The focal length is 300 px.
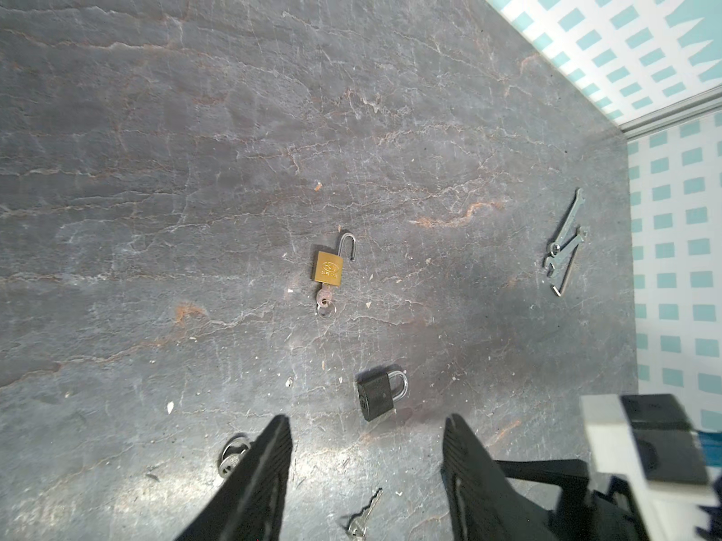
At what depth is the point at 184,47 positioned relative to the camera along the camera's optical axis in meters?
0.222

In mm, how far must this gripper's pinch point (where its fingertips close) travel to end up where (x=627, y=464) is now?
161

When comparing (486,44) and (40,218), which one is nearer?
(40,218)

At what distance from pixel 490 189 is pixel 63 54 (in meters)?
0.417

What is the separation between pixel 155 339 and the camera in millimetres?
204

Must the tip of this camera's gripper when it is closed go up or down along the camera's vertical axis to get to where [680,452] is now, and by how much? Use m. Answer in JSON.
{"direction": "down", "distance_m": 0.035}

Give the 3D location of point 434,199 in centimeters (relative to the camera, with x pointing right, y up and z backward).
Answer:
(8.5, 7.6, -34.4)

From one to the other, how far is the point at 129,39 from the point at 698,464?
40.2 cm

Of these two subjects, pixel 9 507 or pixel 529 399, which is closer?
pixel 9 507

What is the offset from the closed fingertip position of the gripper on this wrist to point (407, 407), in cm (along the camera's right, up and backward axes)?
(4.6, -8.0, -20.9)

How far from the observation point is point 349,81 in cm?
29.4

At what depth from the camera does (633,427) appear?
156 millimetres

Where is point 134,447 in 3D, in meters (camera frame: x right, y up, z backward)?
(-0.142, -0.104, -0.195)

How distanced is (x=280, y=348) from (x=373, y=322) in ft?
0.299

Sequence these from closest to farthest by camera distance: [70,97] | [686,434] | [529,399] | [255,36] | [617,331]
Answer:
[686,434], [70,97], [255,36], [529,399], [617,331]

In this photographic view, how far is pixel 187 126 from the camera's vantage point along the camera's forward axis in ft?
0.723

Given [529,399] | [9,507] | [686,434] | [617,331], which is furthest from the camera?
[617,331]

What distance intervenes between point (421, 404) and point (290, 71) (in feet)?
1.061

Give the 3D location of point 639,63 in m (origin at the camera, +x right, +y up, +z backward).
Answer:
(0.518, 0.360, -0.542)

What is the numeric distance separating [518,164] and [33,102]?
1.646ft

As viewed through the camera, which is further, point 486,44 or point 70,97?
point 486,44

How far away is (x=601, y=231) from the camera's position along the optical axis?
0.563 metres

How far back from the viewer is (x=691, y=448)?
0.473 feet

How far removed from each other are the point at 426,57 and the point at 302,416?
1.260 feet

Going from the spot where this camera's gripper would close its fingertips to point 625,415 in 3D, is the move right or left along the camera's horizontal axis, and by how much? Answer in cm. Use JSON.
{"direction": "right", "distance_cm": 14.2}

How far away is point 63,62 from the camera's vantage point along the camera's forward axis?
188 millimetres

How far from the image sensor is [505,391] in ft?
1.260
